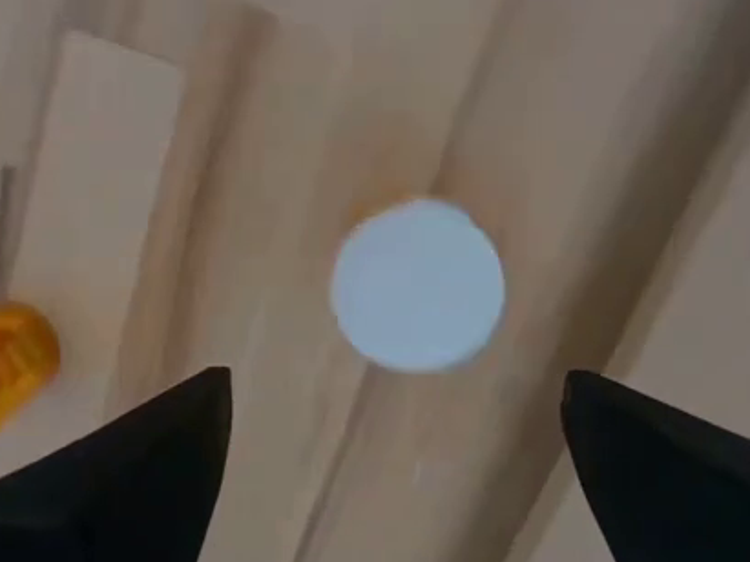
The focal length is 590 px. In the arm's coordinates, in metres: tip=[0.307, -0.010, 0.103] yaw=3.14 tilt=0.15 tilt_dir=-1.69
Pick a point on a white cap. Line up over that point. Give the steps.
White cap: at (418, 283)
Going straight down, the gripper lands at: (391, 334)
Error right in the image ≈ 0.007 m
Error up in the image ≈ 0.014 m
Image right, in the arm's axes = (cos(yaw), sin(yaw)) = (cos(3.14), sin(3.14)) = (-1.000, 0.002)
Image up, in the arm's axes = (-sin(yaw), cos(yaw)) = (-0.002, -1.000)
Move = error right × image right + error up × image up = 0.007 × (-1.000, 0.002) + 0.014 × (-0.002, -1.000) = (-0.007, -0.014) m
New position = tip + move = (0.307, -0.010) + (-0.007, -0.014) = (0.300, -0.024) m
Distance to move = √((-0.007)² + (-0.014)²) = 0.016 m
Lined up already (within 0.02 m)? 0.016 < 0.02, so yes
